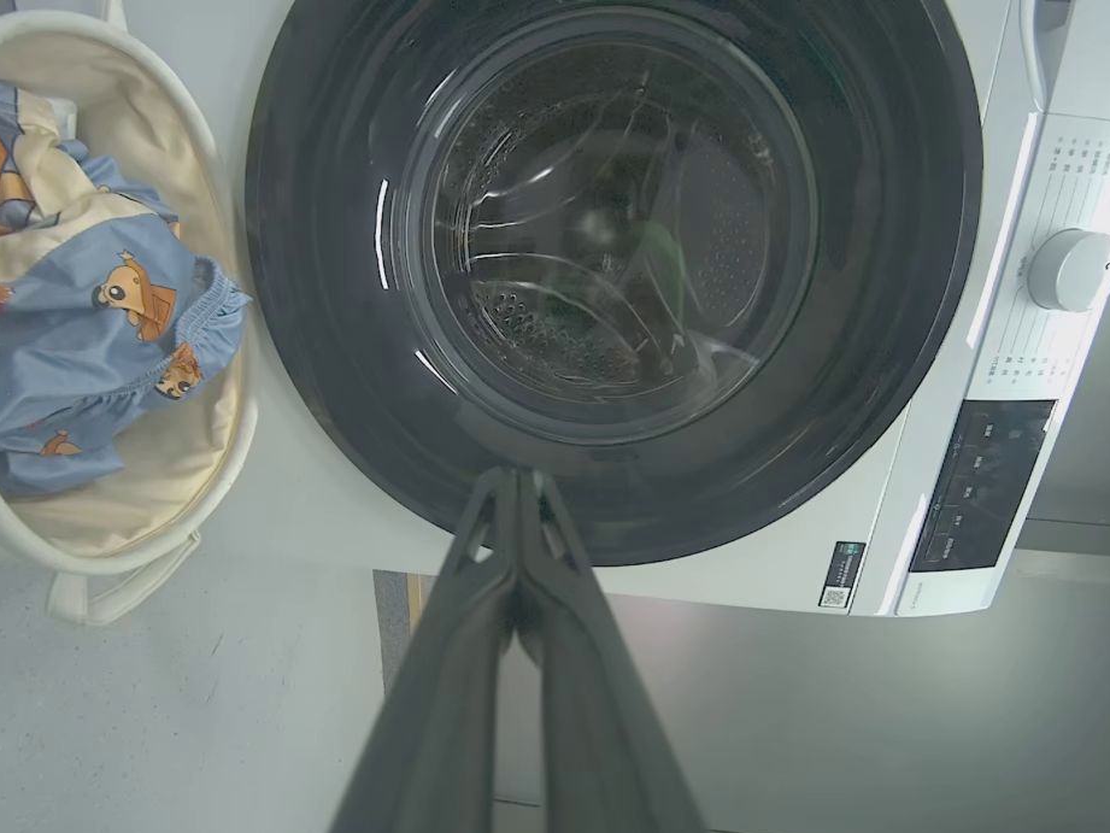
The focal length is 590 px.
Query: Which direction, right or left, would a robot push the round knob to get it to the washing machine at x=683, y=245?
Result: left
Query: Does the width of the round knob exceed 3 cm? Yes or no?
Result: Yes.
